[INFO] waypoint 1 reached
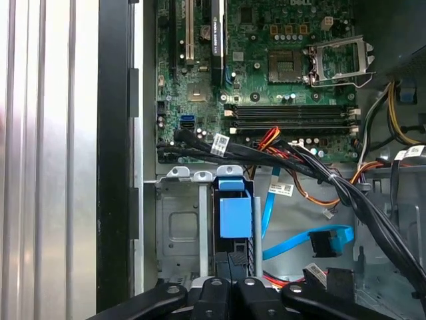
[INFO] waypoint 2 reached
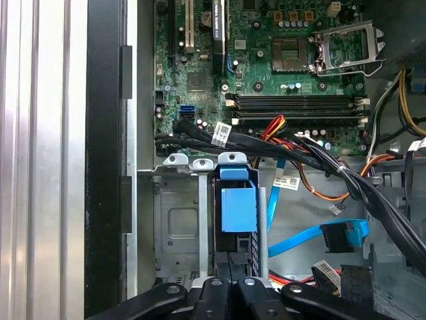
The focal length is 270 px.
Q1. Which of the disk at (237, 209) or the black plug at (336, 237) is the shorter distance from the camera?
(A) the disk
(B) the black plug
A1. B

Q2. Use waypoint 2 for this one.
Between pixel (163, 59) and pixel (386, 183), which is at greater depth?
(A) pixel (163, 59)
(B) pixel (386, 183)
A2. A

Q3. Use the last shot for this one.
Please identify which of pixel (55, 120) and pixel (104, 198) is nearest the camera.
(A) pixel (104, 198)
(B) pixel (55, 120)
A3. A

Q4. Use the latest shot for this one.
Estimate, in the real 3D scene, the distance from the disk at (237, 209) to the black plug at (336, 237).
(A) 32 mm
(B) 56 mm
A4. B

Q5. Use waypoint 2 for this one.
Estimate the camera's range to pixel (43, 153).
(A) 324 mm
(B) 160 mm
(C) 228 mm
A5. A

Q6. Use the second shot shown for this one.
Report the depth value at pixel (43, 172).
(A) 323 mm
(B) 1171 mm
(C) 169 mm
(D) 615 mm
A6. A

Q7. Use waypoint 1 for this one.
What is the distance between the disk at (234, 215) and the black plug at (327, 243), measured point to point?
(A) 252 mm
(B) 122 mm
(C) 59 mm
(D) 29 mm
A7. C

